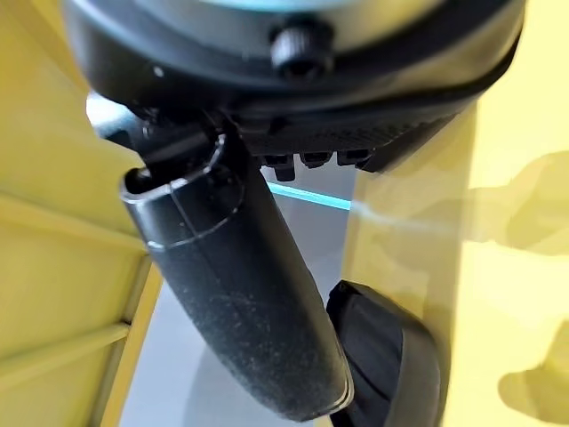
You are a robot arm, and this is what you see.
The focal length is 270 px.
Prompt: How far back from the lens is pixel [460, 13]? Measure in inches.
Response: 1.8 in

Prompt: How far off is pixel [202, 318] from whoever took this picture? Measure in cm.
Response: 7.3 cm

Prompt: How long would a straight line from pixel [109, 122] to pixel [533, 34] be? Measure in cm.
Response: 23.7 cm

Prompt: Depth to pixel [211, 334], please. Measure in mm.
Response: 75 mm

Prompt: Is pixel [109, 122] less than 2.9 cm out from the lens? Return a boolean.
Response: false

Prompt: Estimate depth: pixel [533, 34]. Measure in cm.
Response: 16.1 cm

